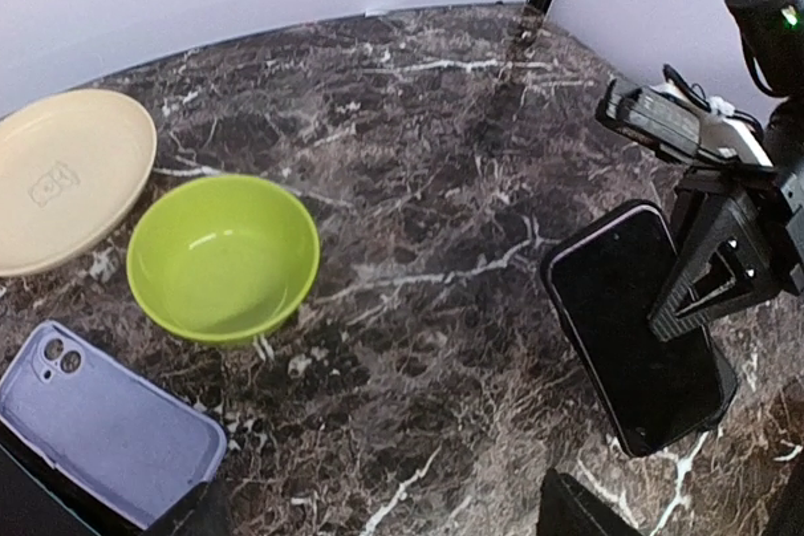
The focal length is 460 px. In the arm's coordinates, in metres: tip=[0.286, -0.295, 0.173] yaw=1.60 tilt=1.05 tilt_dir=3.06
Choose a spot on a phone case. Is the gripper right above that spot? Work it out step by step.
Phone case: at (108, 422)
Where the gripper would land: (332, 530)
Gap right in the picture ≈ -0.136 m
Gap up in the picture ≈ 0.048 m
Picture right, in the arm's axes = (cos(yaw), sin(yaw)) = (cos(1.60), sin(1.60)) = (-0.029, 1.000)
Picture up, in the arm's axes = (-sin(yaw), cos(yaw)) = (-1.000, -0.029)
Move = gap right × picture right + gap up × picture up = -0.136 × (-0.029, 1.000) + 0.048 × (-1.000, -0.029) = (-0.044, -0.137) m
Goal = tip + move = (0.286, -0.295) + (-0.044, -0.137) = (0.242, -0.432) m
Distance to move = √((-0.044)² + (-0.137)²) = 0.144 m
Lined up (within 0.02 m)? 0.144 ≥ 0.02, so no
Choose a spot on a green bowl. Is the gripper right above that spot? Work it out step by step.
Green bowl: at (224, 256)
Where the gripper would land: (332, 530)
Gap right in the picture ≈ -0.078 m
Gap up in the picture ≈ 0.164 m
Picture right, in the arm's axes = (cos(yaw), sin(yaw)) = (cos(1.60), sin(1.60)) = (-0.029, 1.000)
Picture up, in the arm's axes = (-sin(yaw), cos(yaw)) = (-1.000, -0.029)
Move = gap right × picture right + gap up × picture up = -0.078 × (-0.029, 1.000) + 0.164 × (-1.000, -0.029) = (-0.162, -0.083) m
Goal = tip + move = (0.286, -0.295) + (-0.162, -0.083) = (0.124, -0.378) m
Distance to move = √((-0.162)² + (-0.083)²) = 0.182 m
Lined up (within 0.02 m)? 0.182 ≥ 0.02, so no
